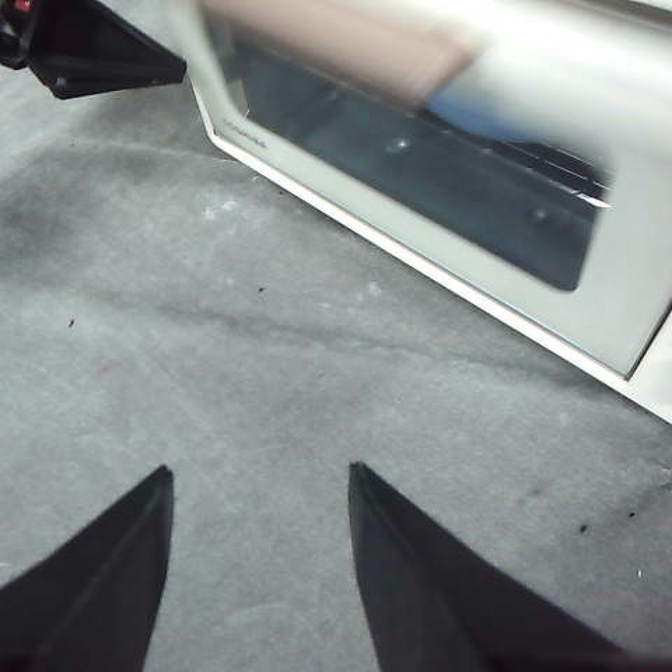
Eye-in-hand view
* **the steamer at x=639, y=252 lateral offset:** 13.9 cm to the right
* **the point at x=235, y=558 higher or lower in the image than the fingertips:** lower
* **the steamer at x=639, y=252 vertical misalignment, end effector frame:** 1.6 cm up
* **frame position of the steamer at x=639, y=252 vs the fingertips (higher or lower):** higher
